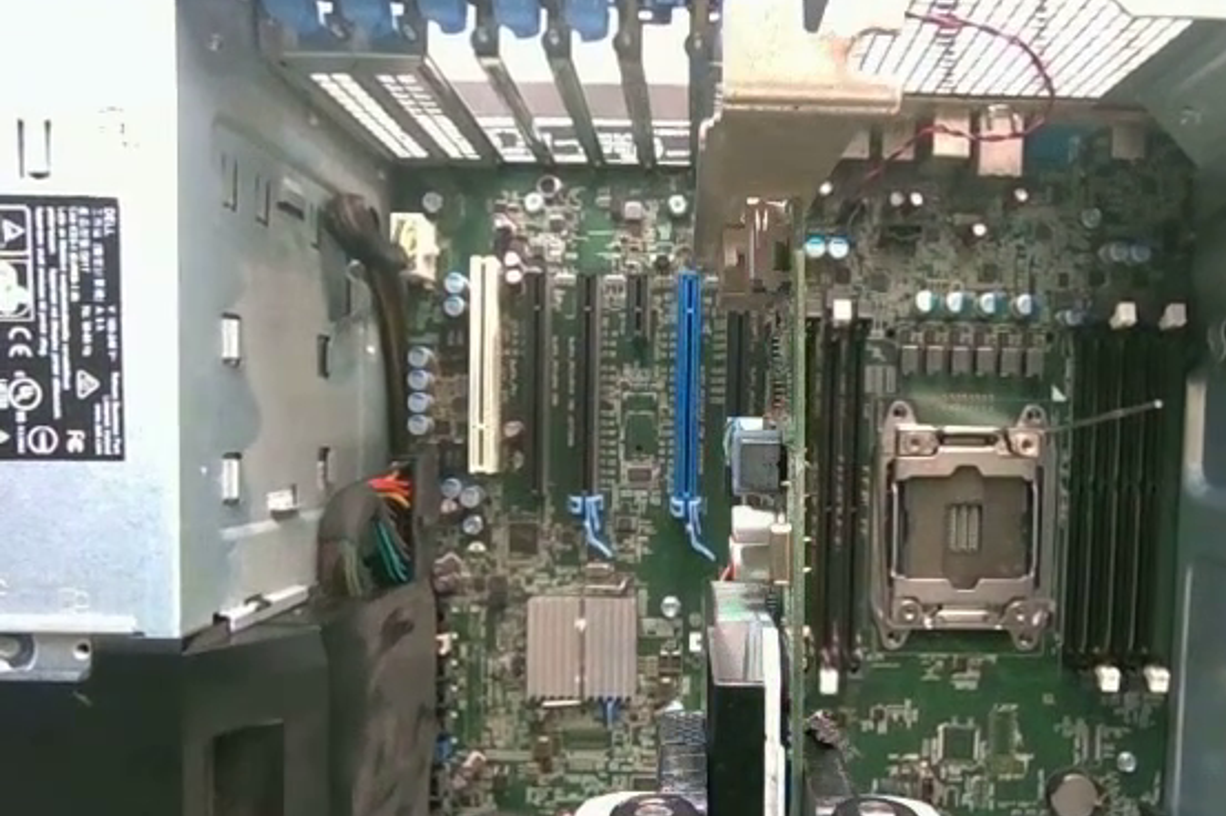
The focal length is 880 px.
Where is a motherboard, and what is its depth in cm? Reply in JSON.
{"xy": [983, 327], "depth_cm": 36.0}
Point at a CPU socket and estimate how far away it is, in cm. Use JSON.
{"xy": [963, 500], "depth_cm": 36.2}
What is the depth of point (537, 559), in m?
0.363
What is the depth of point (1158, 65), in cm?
28.7
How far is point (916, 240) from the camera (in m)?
0.357
